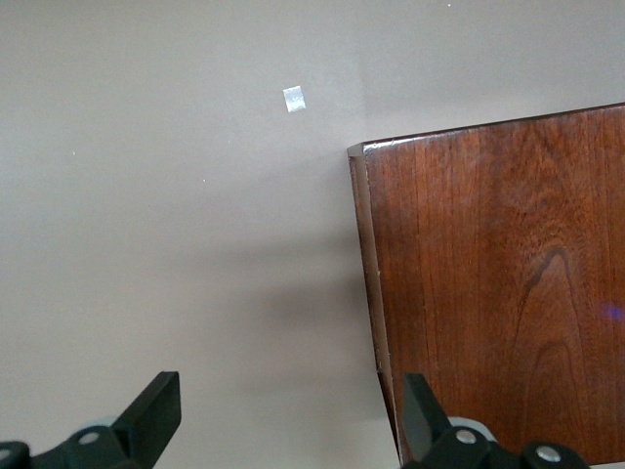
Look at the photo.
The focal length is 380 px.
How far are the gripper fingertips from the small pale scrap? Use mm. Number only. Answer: 421
